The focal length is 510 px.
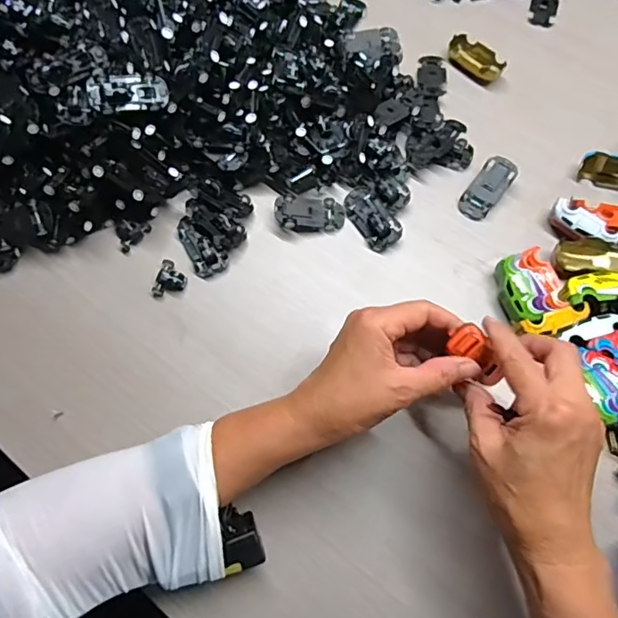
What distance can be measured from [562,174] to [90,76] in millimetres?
441

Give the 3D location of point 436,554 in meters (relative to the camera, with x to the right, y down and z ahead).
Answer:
(0.095, 0.183, 0.382)

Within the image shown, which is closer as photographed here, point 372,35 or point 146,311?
point 146,311

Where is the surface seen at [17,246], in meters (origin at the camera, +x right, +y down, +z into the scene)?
(-0.263, -0.056, 0.461)

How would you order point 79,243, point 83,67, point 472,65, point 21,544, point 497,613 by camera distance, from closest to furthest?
point 21,544, point 497,613, point 83,67, point 79,243, point 472,65

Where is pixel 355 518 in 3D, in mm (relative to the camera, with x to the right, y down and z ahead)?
(35, 160, 390)

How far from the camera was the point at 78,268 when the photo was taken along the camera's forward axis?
0.465m

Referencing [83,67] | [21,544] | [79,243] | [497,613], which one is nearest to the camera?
[21,544]

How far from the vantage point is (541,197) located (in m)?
0.495

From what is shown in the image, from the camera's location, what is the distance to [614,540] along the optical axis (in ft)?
1.258

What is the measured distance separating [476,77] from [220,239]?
32.6 cm

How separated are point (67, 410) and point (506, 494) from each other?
0.333m

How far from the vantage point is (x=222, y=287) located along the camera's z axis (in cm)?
45.8

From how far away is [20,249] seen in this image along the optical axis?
1.524ft

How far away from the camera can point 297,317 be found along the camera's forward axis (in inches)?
17.54

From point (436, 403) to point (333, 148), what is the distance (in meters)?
0.253

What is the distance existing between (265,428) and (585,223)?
0.333 m

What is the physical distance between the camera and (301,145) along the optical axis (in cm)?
49.0

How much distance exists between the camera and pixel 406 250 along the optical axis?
1.538ft

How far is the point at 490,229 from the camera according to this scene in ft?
1.580

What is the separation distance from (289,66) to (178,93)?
0.341 feet

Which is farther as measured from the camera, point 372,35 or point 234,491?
point 372,35
